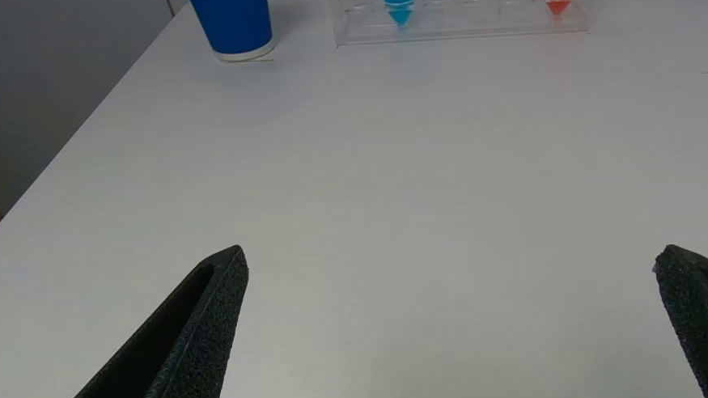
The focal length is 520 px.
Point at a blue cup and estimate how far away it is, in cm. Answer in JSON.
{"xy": [234, 15], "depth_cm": 46.3}
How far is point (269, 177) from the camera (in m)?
0.357
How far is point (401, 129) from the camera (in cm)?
38.8
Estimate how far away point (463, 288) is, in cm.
27.4
